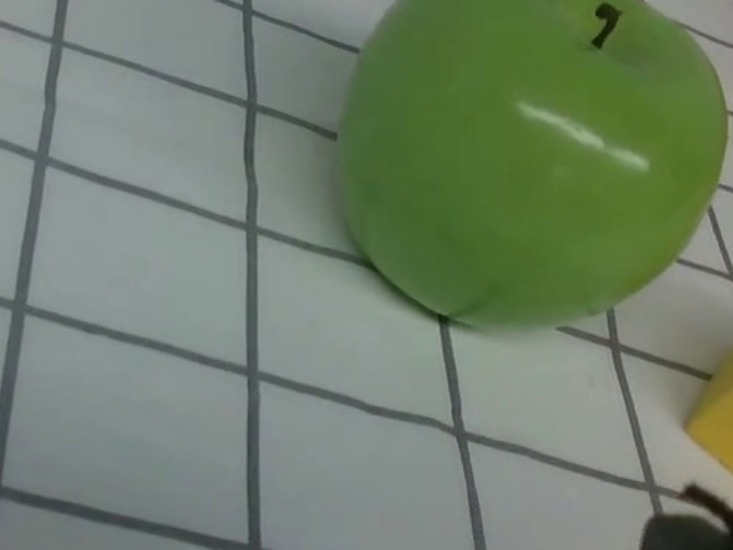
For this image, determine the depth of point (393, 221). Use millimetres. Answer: roughly 275 mm
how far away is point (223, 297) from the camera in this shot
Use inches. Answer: roughly 10.6 in
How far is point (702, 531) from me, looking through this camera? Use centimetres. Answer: roughly 11.4 cm
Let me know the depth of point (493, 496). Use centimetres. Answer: roughly 27.4 cm
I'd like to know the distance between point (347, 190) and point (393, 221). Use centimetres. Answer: roughly 1.5 cm
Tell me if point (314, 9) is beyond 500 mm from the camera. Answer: no
